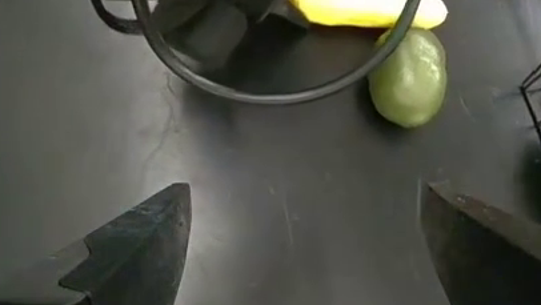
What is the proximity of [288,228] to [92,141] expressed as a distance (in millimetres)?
152

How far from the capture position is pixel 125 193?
30.3cm

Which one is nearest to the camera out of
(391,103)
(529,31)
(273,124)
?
(391,103)

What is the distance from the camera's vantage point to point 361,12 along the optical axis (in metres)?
0.311

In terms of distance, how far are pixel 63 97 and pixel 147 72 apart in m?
0.063

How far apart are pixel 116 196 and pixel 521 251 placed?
27.5cm

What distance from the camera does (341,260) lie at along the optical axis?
297 millimetres

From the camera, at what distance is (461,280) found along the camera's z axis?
8.9cm

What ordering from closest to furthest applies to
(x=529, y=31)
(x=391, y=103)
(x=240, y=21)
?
(x=240, y=21) → (x=391, y=103) → (x=529, y=31)

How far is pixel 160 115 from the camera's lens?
0.318 m

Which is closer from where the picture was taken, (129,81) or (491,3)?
(129,81)

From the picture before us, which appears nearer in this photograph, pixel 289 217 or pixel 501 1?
pixel 289 217

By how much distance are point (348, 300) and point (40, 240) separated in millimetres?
209

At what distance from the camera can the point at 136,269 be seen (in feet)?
0.243

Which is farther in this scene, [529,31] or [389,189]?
[529,31]

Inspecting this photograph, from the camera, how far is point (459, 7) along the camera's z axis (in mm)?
351

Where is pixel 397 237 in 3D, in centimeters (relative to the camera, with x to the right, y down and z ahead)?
(8.9, 5.9, 30.3)

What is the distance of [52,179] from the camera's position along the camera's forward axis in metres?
0.303

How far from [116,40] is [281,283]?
0.218 meters

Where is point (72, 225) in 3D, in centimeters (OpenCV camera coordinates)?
(-13.4, 4.9, 29.6)

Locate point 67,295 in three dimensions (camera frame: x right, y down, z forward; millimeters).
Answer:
(-27, 19, 58)

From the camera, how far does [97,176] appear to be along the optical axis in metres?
0.305

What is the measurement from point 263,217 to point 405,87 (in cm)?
13.1
